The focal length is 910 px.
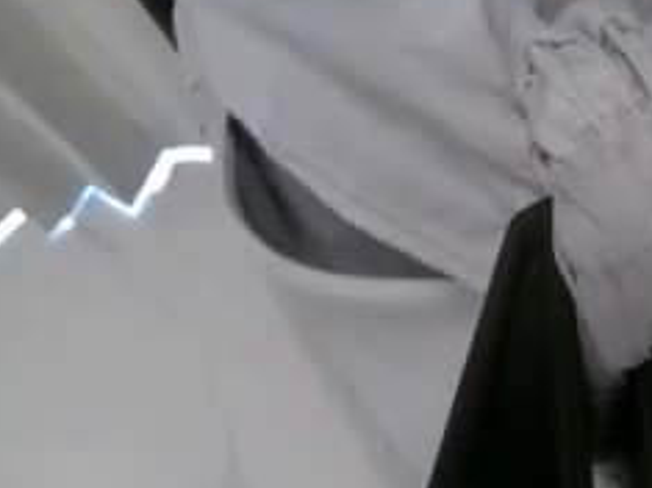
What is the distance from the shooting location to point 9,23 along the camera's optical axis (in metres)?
1.521

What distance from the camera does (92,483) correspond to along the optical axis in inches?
60.50

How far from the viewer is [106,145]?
176.1cm

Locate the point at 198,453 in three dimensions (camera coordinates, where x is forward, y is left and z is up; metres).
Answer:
(1.486, 0.192, -0.331)

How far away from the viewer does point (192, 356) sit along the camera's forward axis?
1590 millimetres

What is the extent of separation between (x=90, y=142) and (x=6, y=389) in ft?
1.506

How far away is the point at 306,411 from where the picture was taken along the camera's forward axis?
1441 mm

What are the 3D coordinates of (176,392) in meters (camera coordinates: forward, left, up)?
(1.566, 0.237, -0.246)

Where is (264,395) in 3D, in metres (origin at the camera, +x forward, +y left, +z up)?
(1.491, 0.090, -0.243)

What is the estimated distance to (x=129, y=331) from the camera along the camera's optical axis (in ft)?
5.504

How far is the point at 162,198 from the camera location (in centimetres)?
182.2

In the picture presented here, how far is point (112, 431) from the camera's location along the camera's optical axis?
1.579 meters

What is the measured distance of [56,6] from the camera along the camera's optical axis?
150.1cm
